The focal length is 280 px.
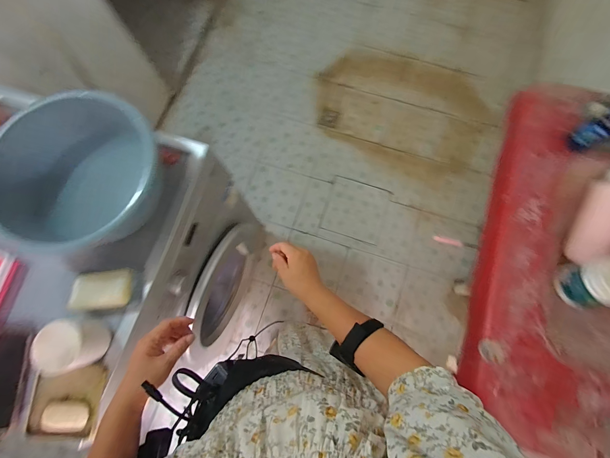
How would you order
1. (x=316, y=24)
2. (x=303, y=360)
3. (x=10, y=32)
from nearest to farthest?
1. (x=303, y=360)
2. (x=10, y=32)
3. (x=316, y=24)

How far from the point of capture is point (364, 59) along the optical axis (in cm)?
149.9

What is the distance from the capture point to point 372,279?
1.357 metres

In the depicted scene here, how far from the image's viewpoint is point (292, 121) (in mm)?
1512

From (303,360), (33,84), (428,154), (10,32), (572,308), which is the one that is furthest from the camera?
(428,154)

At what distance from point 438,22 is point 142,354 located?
233.4 cm

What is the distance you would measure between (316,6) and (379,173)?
1122mm

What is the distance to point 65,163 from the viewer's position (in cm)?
55.1

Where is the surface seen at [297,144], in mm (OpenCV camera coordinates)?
(-43, -459, 1495)

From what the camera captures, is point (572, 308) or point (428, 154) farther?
point (428, 154)

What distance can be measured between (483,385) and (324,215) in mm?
991

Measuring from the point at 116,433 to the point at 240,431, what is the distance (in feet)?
0.721

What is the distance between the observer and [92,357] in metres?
0.481

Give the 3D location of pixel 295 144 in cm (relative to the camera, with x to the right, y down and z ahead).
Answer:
(-5.3, -45.4, 149.3)

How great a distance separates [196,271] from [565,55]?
1841 mm

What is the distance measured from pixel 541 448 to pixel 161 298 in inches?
29.44

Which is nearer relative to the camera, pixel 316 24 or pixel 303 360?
pixel 303 360

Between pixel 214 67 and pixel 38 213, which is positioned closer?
pixel 38 213

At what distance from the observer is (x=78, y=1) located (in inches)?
38.45

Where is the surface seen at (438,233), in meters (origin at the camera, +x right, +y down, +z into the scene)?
(0.675, 0.023, 1.395)

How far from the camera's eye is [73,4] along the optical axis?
3.177ft

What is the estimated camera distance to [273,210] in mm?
1403

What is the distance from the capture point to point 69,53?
949 millimetres
